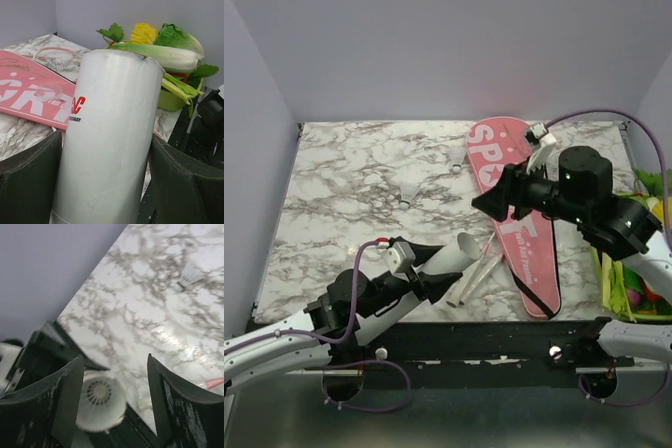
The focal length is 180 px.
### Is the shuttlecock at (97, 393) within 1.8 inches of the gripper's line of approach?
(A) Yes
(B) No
(B) No

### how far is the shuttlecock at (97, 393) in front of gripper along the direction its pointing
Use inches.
0.4 inches

